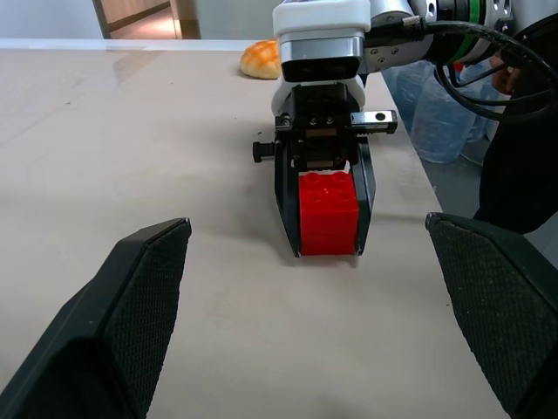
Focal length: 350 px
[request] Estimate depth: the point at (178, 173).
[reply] It's about 28.2 cm away.
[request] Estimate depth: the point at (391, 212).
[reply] It's about 24.0 cm away.
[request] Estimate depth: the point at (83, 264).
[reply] It's about 20.2 cm away.
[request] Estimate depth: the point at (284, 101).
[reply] It's about 23.1 cm away.
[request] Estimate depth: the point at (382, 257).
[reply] It's about 20.5 cm away.
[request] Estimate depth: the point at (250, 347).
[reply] It's about 16.1 cm away.
